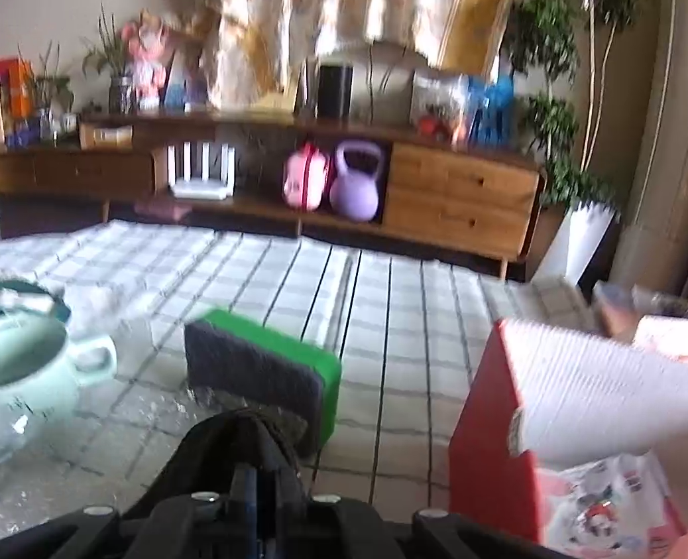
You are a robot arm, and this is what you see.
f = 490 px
What's the camera's distance to pixel column 223, row 170? A rough figure will do.
Approximately 189 cm.
What's the camera's distance to pixel column 160, row 30? A rough figure will do.
Approximately 174 cm.
What's the camera's distance to pixel column 370, row 65? A rough figure will do.
Approximately 182 cm.
What's the camera's distance to pixel column 550, row 21? A rough figure will do.
Approximately 138 cm.
What's the camera's distance to pixel column 146, row 416? A rough figure will do.
Approximately 32 cm.
